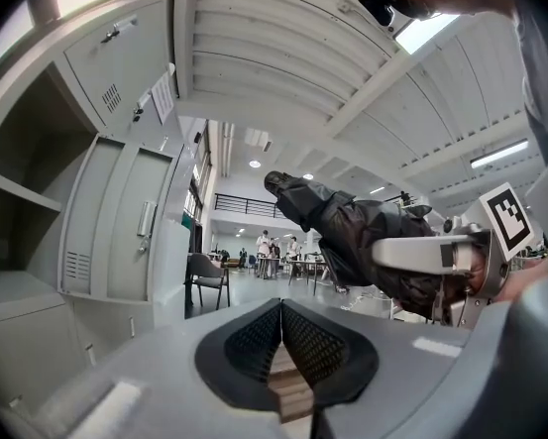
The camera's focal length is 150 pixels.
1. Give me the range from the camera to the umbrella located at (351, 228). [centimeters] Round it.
14 cm
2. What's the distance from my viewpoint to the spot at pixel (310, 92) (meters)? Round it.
1.44 m
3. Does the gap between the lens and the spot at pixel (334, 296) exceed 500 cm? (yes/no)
no
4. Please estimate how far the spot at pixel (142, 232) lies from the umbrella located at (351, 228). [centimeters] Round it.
46 cm
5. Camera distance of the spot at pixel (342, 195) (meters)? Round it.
0.17 m
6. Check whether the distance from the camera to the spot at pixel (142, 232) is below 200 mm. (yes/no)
no
